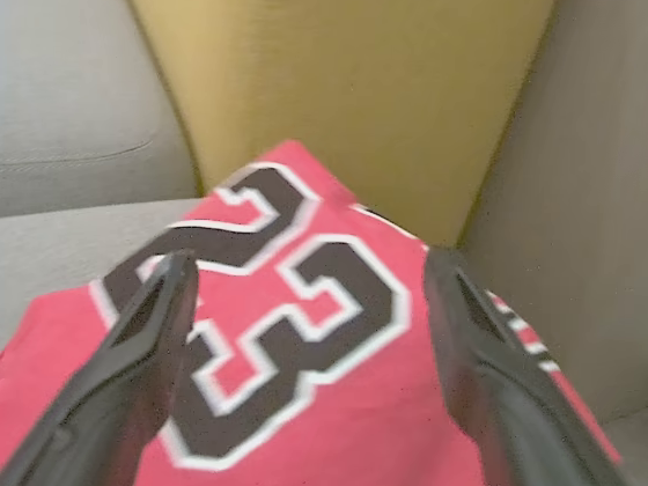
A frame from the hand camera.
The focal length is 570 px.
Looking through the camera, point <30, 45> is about 56.2 cm away.
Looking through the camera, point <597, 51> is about 50.9 cm away.
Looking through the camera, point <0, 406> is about 19.5 cm away.
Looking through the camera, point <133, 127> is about 51.6 cm away.
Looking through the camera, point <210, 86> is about 51.1 cm away.
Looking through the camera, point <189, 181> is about 54.7 cm away.
